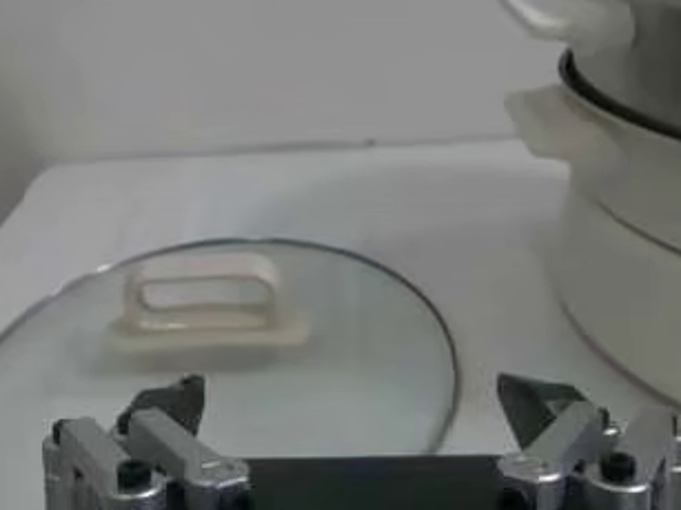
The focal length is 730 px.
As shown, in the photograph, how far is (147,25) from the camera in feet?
2.151

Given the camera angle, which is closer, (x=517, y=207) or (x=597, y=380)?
(x=597, y=380)

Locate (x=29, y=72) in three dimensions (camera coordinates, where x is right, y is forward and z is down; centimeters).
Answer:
(-29.3, 66.9, -17.2)

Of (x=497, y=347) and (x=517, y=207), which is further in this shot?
(x=517, y=207)

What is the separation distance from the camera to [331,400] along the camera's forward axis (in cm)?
40.4

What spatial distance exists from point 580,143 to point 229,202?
0.335 m

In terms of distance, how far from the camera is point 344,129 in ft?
2.351

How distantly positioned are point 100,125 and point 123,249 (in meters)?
0.195

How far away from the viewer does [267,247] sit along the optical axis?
0.554 m

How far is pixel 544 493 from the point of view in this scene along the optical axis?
15.3 cm

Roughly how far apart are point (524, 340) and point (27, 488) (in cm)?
28.6

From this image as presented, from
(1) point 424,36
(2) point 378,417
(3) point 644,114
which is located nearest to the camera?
(3) point 644,114

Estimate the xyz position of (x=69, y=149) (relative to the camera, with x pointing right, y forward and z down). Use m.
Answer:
(-0.269, 0.710, -0.104)

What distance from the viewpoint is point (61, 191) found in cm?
66.2

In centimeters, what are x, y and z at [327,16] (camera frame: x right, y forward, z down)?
(-1.3, 66.2, -21.8)

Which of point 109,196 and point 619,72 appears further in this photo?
point 109,196

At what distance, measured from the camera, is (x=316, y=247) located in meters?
0.549

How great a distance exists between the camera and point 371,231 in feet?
1.882

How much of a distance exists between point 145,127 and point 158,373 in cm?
34.9

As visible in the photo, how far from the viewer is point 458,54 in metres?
0.686

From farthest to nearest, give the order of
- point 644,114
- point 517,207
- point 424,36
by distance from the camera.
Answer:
point 424,36, point 517,207, point 644,114

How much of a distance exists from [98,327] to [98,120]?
300 mm

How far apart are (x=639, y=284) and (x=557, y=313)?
0.325ft
